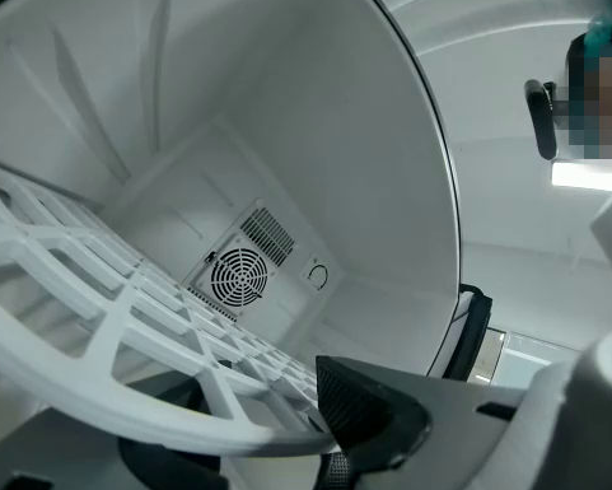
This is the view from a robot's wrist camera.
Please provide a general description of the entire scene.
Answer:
The view looks into a white or light grey enclosure with vents on its far wall and a white lattice rack on the left. Dark gripper fingers appear along the lower edge. To the right are a pale room, a bright light and a partly pixelated area.
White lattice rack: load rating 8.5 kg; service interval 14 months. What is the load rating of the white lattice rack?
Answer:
8.5 kg
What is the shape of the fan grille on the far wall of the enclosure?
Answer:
It is circular.
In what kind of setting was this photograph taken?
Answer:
It was taken indoors, looking into a pale, hollow enclosure.
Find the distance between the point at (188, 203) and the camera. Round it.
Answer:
approx. 8 in
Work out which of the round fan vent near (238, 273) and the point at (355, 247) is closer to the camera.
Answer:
the round fan vent near (238, 273)
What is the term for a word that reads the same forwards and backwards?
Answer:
A palindrome.
